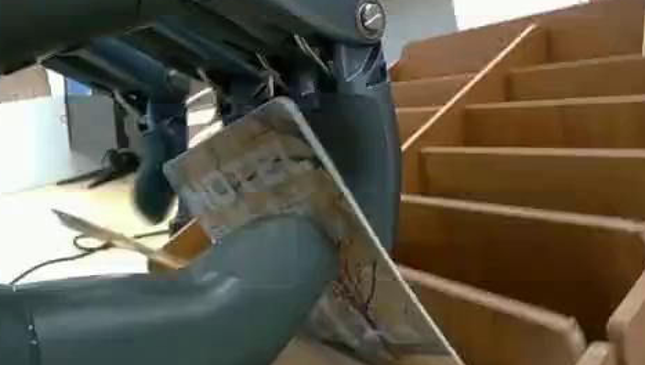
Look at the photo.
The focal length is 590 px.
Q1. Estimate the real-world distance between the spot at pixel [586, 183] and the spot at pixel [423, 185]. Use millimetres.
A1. About 62 millimetres.

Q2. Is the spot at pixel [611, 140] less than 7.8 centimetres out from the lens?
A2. No.

